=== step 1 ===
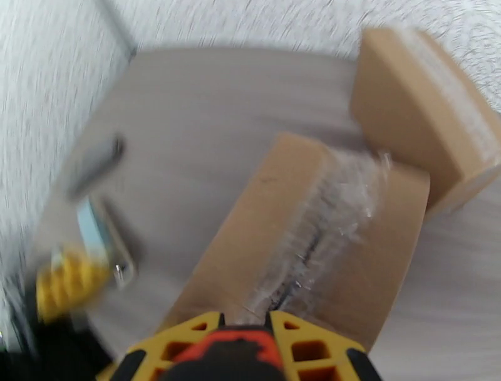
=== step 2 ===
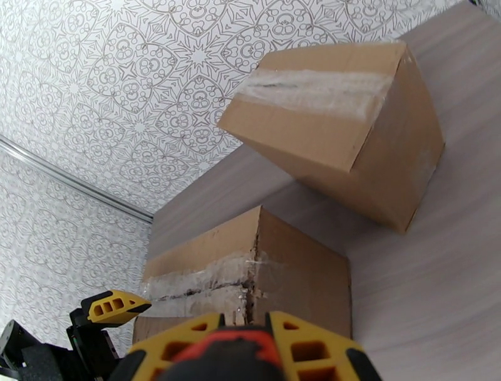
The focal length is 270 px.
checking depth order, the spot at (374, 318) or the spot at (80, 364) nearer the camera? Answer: The spot at (80, 364) is closer.
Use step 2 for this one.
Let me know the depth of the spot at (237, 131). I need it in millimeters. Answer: About 300 mm from the camera.
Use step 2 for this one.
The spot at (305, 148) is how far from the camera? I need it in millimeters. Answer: That's 205 mm.
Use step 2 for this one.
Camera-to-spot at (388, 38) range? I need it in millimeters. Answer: That's 395 mm.
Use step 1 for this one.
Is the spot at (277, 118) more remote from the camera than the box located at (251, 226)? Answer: Yep
